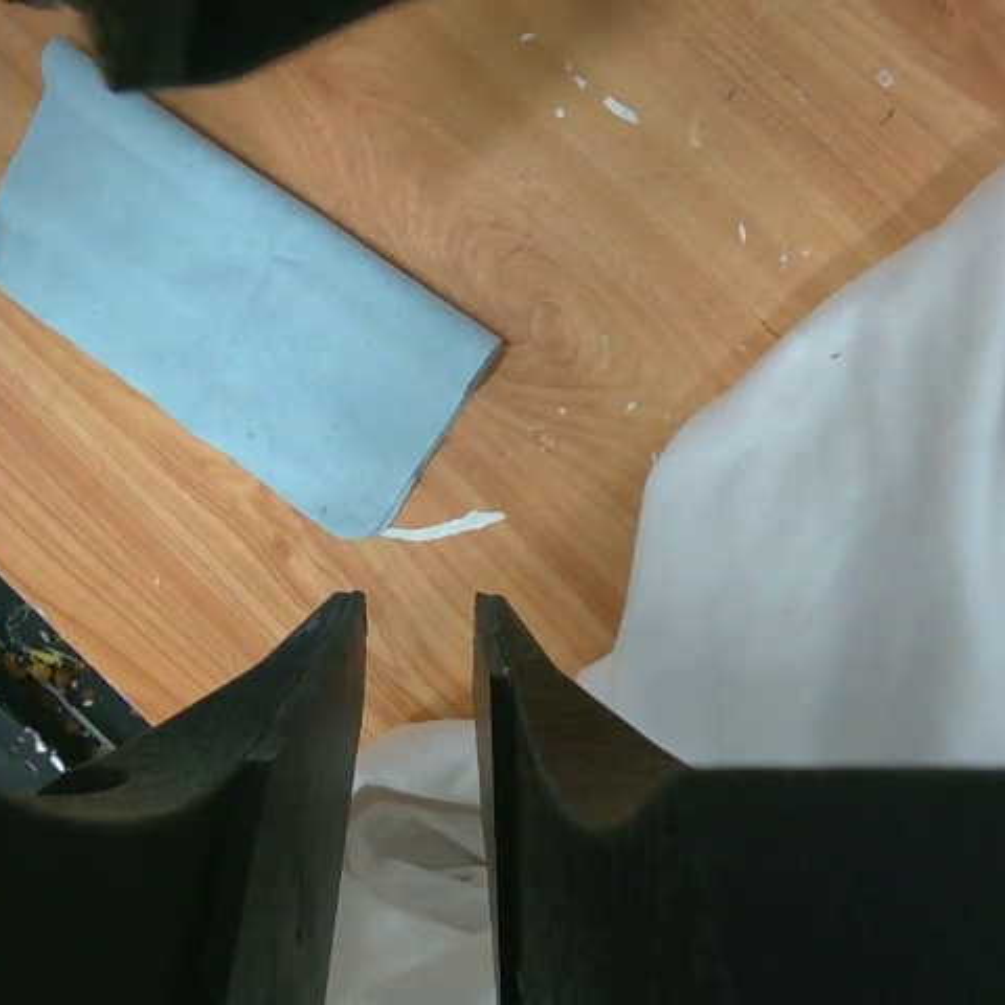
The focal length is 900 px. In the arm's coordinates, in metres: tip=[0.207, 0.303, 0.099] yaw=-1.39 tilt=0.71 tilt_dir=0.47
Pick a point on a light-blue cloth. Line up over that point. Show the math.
Light-blue cloth: at (308, 361)
Where the gripper would land: (507, 516)
Gap right in the image: about -0.051 m
Gap up in the image: about 0.039 m
Image right, in the arm's axes = (cos(yaw), sin(yaw)) = (cos(-1.39), sin(-1.39)) = (0.180, -0.984)
Image up, in the arm's axes = (-sin(yaw), cos(yaw)) = (0.984, 0.180)
Move = gap right * image right + gap up * image up = -0.051 * (0.180, -0.984) + 0.039 * (0.984, 0.180) = (0.029, 0.057) m
Target = tip + move = (0.207, 0.303) + (0.029, 0.057) = (0.236, 0.360) m
Distance to move = sqrt(0.029^2 + 0.057^2) = 0.064 m
Lined up before moving (within 0.02 m)? 0.064 >= 0.02, so no
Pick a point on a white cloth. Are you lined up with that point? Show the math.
White cloth: at (993, 549)
Where the gripper would land: (507, 516)
Gap right in the image: about 0.086 m
Gap up in the image: about 0.015 m (measured parallel to the ground, though from here the point appears below the landing spot)
Image right, in the arm's axes = (cos(yaw), sin(yaw)) = (cos(-1.39), sin(-1.39)) = (0.180, -0.984)
Image up, in the arm's axes = (-sin(yaw), cos(yaw)) = (0.984, 0.180)
Move = gap right * image right + gap up * image up = 0.086 * (0.180, -0.984) + 0.015 * (0.984, 0.180) = (0.030, -0.082) m
Target = tip + move = (0.207, 0.303) + (0.030, -0.082) = (0.237, 0.221) m
Distance to move = sqrt(0.030^2 + (-0.082)^2) = 0.087 m
Lined up (within 0.02 m)? 0.087 >= 0.02, so no
